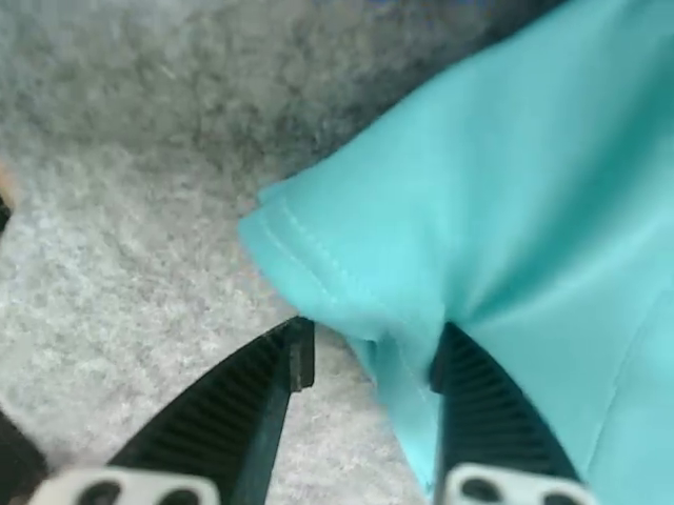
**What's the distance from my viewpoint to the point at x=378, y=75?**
83 mm

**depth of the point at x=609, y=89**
89 mm

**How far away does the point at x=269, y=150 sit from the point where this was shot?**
93 mm

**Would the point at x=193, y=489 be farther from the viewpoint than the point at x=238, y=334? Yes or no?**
No

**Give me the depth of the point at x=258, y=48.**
82 mm

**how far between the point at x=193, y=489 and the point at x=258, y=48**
72 mm

